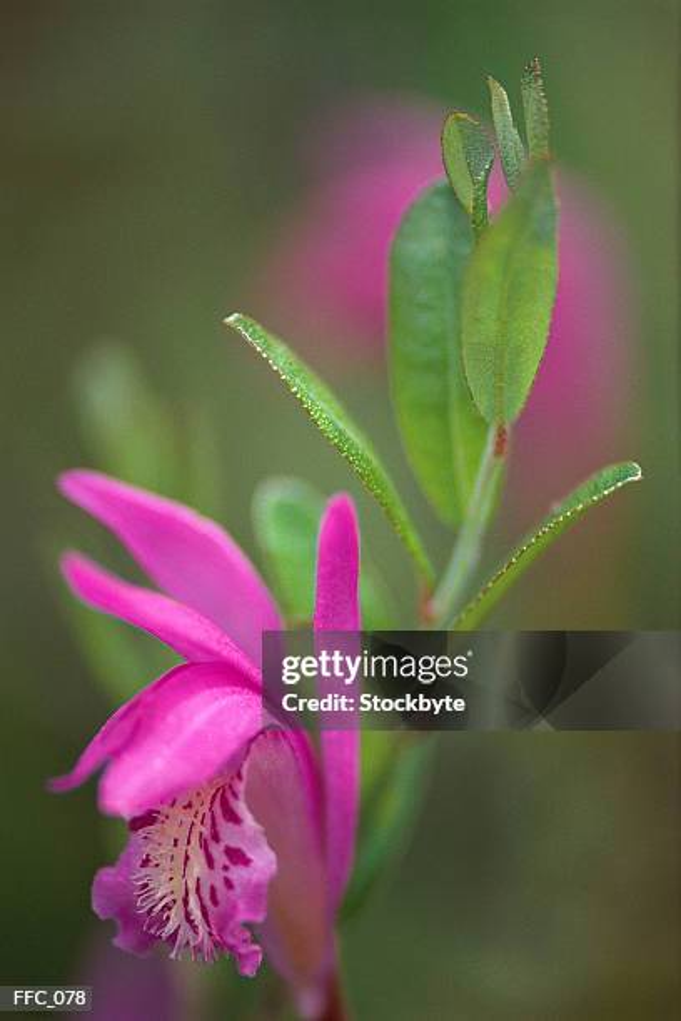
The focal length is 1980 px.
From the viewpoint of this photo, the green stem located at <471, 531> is 16.5 centimetres away.
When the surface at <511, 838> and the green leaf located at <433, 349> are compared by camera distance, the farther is the surface at <511, 838>.
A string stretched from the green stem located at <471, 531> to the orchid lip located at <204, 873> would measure 3.6 centimetres.
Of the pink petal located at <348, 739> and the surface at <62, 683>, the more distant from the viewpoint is the surface at <62, 683>.
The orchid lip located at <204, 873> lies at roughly 15.7 centimetres from the camera.
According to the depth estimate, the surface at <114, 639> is 20.0 centimetres from the camera.
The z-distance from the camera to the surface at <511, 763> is 22.6 centimetres.
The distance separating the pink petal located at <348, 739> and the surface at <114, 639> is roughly 4.3 centimetres.
